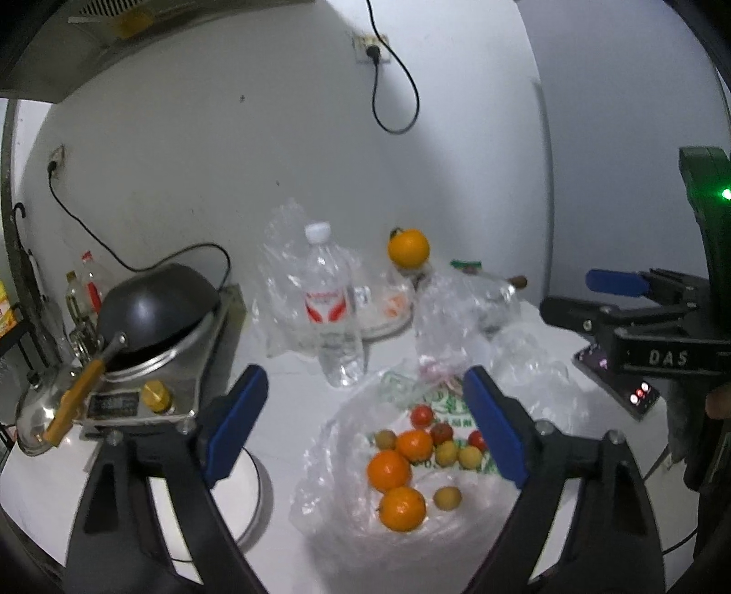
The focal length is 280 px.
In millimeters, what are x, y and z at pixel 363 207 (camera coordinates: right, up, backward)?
(1, 214, -664)

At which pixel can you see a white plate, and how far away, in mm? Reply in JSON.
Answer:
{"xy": [249, 491], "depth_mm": 224}

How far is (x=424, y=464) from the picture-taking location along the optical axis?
0.834 ft

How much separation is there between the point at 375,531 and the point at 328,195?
64.4 centimetres

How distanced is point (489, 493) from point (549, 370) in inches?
6.75

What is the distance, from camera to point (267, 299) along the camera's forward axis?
17.40 inches

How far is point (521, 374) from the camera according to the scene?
32.8 centimetres

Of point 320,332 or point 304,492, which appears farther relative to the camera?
point 320,332

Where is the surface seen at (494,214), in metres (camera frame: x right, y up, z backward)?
(0.385, 0.239, -0.739)

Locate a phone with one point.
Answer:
[616,379]

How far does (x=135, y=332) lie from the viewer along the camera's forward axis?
1.152 feet

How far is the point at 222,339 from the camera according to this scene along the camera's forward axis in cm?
55.6

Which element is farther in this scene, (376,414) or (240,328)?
(240,328)

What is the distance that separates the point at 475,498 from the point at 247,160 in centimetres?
73.3

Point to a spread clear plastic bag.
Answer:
[329, 493]

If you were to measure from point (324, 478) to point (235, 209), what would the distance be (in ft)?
1.950

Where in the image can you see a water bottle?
(331, 306)

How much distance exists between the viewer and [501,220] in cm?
75.2

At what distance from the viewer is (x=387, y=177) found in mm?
648

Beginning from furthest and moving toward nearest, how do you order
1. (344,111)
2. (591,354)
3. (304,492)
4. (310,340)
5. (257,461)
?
(344,111) → (310,340) → (591,354) → (257,461) → (304,492)

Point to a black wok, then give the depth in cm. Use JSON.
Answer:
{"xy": [155, 315], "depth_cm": 38.1}

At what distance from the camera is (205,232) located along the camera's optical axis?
0.600 meters
